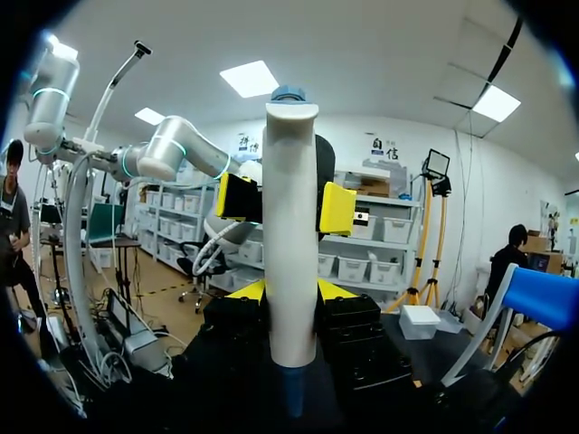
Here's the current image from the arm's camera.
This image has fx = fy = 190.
> Depth-wise, which is further back, the spot at pixel (320, 128) or the spot at pixel (183, 120)? Tell me briefly.
The spot at pixel (320, 128), by depth.
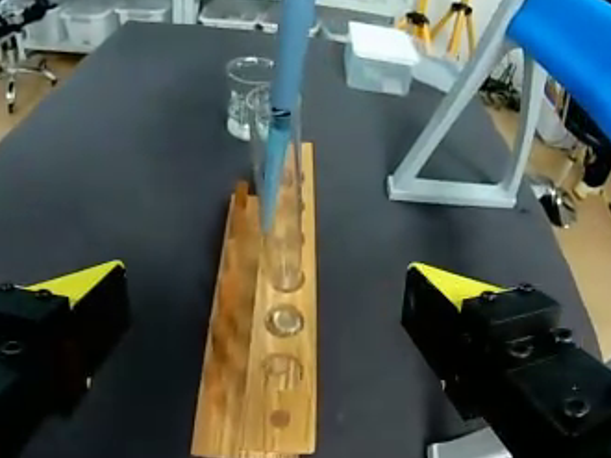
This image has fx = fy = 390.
> Depth-wise, which is further back, the spot at pixel (137, 436) or the spot at pixel (310, 167)? Tell me briefly.
The spot at pixel (310, 167), by depth.
